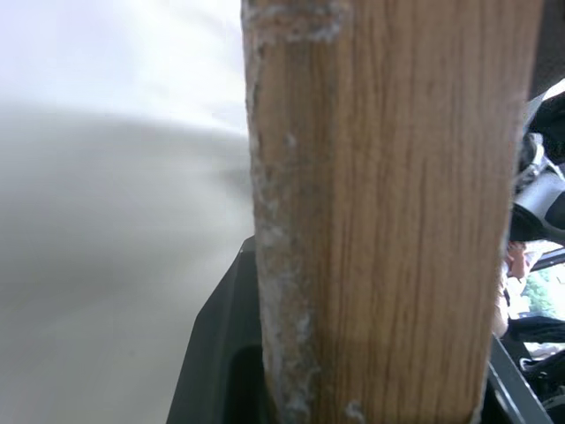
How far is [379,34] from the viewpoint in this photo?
0.043 m

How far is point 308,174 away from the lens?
4.9 centimetres

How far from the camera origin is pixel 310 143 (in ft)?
0.157

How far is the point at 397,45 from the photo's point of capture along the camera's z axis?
0.043 m

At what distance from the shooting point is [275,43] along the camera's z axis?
0.045 meters

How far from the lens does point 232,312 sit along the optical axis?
6.5cm

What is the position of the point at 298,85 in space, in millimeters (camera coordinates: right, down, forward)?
(2, -17, 46)

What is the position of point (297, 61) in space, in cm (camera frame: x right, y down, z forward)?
(0.2, -2.0, 4.5)

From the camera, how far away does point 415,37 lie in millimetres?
42

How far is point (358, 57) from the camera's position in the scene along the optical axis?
0.144ft

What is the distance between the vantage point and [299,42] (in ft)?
0.146
